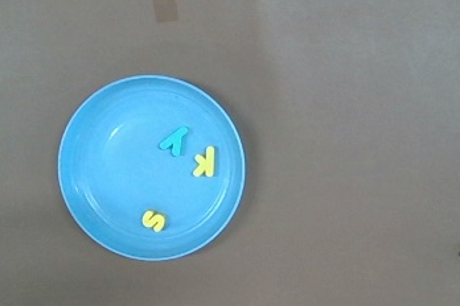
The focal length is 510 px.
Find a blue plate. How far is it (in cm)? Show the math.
Pixel: (136, 143)
Edge pixels: (58, 168), (245, 168)
Size in the image = 245 - 58 = 187 px
Actual size ≈ 19.8 cm
Distance = focal length * actual size / size in the image = 510 * 19.8 / 187 = 54.0 cm
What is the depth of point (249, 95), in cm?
55.7
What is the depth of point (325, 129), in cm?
56.3
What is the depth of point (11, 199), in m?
0.568
